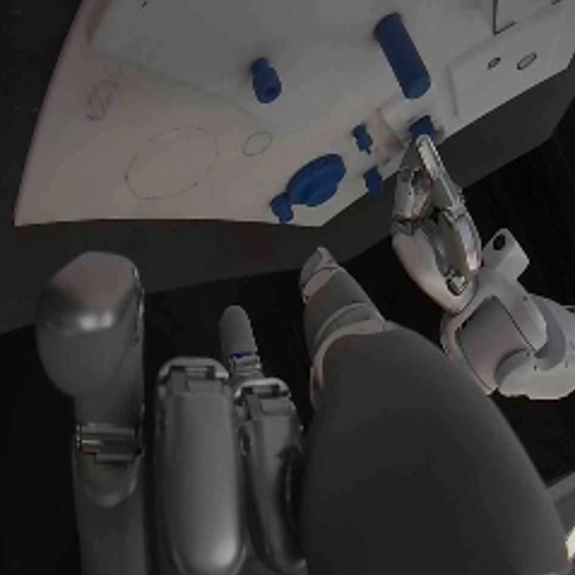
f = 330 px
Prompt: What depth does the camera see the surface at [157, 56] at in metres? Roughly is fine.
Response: 0.12

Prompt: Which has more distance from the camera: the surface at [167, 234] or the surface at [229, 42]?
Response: surface at [167, 234]

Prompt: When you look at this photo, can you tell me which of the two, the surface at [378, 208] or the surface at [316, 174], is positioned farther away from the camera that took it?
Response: surface at [378, 208]

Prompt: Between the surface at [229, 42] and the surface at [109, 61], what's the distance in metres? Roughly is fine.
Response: 0.05

